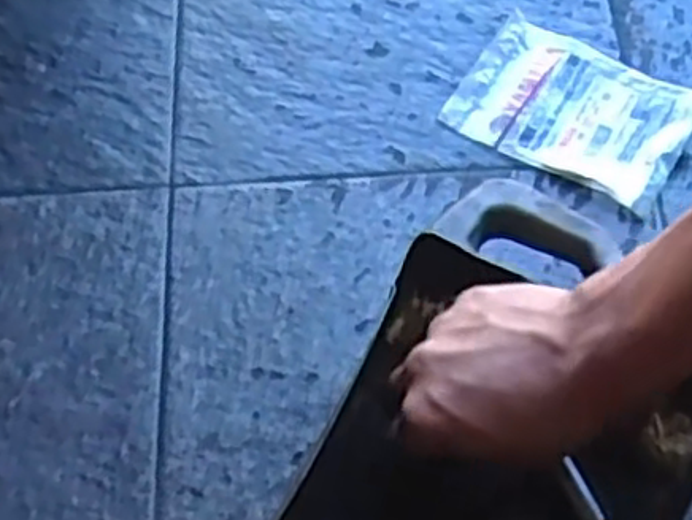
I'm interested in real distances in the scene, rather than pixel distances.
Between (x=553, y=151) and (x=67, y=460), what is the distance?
1.083 ft

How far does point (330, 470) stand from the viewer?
500mm

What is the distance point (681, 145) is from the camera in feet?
1.975

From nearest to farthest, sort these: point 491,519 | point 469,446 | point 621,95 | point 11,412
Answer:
point 469,446, point 491,519, point 11,412, point 621,95

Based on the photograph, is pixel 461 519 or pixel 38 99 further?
pixel 38 99

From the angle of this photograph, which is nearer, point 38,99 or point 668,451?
point 668,451

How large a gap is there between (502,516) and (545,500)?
23 millimetres

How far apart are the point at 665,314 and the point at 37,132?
0.417 meters

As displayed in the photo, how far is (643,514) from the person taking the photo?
488 millimetres

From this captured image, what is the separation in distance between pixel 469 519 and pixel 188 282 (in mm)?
209

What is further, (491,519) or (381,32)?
(381,32)

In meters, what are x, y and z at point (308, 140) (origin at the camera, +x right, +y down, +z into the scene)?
(-0.023, -0.075, 0.618)

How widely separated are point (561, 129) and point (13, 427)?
36.2 centimetres

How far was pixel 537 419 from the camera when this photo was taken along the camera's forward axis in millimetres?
411

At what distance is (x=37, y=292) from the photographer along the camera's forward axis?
1.899ft

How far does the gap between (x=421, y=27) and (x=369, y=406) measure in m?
0.272

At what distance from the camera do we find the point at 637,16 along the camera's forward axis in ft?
2.144

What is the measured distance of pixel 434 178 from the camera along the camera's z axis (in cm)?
60.2

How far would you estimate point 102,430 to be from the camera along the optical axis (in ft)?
1.772

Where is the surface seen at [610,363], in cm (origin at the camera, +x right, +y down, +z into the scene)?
(10.8, 4.2, 39.2)

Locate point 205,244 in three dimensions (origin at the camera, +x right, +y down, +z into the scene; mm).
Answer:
(-82, -9, 588)

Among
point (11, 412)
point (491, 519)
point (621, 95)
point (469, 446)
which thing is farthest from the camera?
point (621, 95)

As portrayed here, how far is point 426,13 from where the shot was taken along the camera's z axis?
66.0 centimetres
